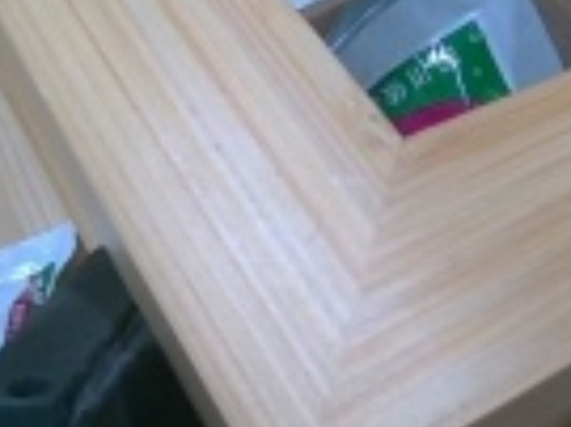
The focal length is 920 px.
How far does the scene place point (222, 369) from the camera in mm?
70

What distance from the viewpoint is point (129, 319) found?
0.082 metres

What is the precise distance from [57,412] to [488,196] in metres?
0.037

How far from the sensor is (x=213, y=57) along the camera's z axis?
0.086m

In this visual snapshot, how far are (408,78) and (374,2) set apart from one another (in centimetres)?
1.3

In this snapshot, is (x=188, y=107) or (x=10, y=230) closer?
(x=188, y=107)

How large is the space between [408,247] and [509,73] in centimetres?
8.3

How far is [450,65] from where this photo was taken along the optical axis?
148 mm

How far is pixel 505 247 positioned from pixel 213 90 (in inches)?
1.17

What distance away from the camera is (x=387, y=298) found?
7.2 cm

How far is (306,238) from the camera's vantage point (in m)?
0.075

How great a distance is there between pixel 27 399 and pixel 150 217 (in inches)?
0.68

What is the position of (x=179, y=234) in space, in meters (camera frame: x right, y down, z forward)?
(-0.008, 0.002, 0.077)

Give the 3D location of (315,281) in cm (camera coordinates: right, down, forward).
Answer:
(0.3, 0.5, 7.3)

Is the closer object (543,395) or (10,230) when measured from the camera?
(543,395)

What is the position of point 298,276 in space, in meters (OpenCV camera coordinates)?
(0.001, 0.005, 0.074)

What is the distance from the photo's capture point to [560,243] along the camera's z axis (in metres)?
0.073

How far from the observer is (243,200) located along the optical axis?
78 mm

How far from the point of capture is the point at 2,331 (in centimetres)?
20.5

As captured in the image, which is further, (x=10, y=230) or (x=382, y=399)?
(x=10, y=230)
